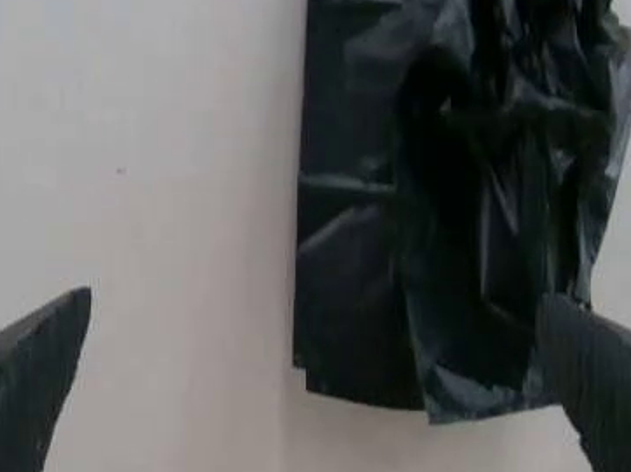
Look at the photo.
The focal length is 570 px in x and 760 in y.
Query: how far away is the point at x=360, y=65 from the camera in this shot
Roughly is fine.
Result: 49 centimeters
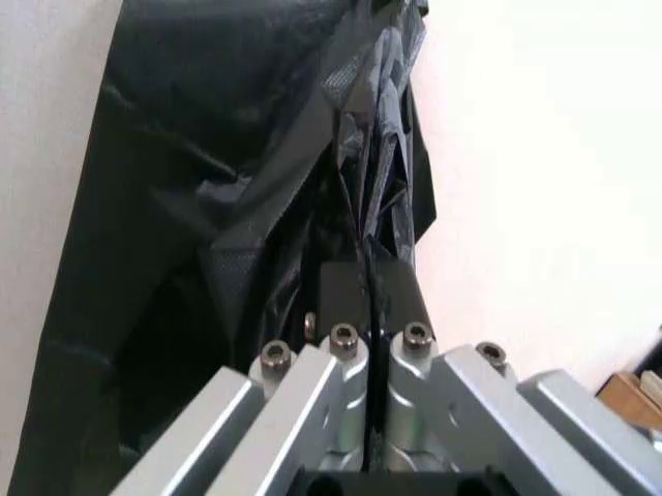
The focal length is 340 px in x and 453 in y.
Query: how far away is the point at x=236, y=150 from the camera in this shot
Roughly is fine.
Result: 21 centimeters
